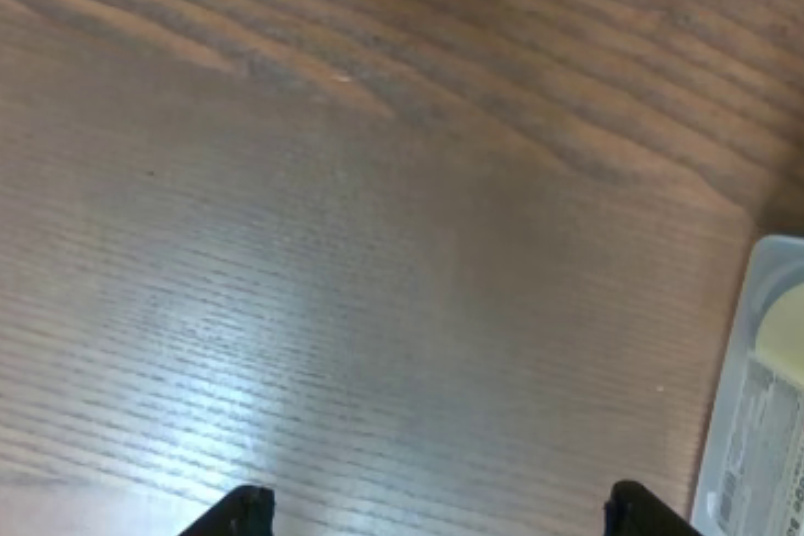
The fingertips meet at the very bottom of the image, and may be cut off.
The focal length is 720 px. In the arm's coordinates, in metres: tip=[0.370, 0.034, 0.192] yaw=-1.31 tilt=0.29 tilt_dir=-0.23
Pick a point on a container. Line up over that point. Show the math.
Container: at (800, 389)
Where the gripper would land: (351, 252)
Gap right in the image ≈ 0.155 m
Gap up in the image ≈ -0.039 m
Image right, in the arm's axes = (cos(yaw), sin(yaw)) = (cos(-1.31), sin(-1.31)) = (0.258, -0.966)
Image up, in the arm's axes = (-sin(yaw), cos(yaw)) = (0.966, 0.258)
Move = gap right × image right + gap up × image up = 0.155 × (0.258, -0.966) + (-0.039) × (0.966, 0.258) = (0.002, -0.160) m
New position = tip + move = (0.370, 0.034) + (0.002, -0.160) = (0.372, -0.126) m
Length of the move = √(0.002² + (-0.160)²) = 0.160 m
Lined up before moving (within 0.02 m)? 0.160 ≥ 0.02, so no
